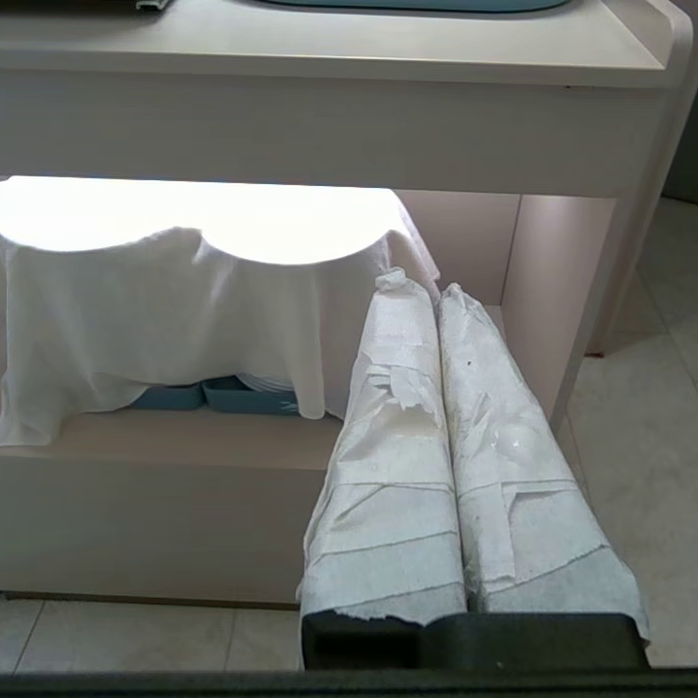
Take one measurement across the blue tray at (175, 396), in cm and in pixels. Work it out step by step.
Real span ~ 8.4 cm
Endpoints: (142, 396), (204, 396)
Apparent span = 204 - 142 = 62 px
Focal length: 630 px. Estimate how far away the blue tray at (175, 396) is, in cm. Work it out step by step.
Distance = focal length * real span / apparent span = 630 * 8.4 / 62 = 85.4 cm
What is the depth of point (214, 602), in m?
1.096
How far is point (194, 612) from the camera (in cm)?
108.6
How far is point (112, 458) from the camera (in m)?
0.818
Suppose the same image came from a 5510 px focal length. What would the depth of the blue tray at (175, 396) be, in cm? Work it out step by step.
Distance = focal length * real span / apparent span = 5510 * 8.4 / 62 = 746.5 cm
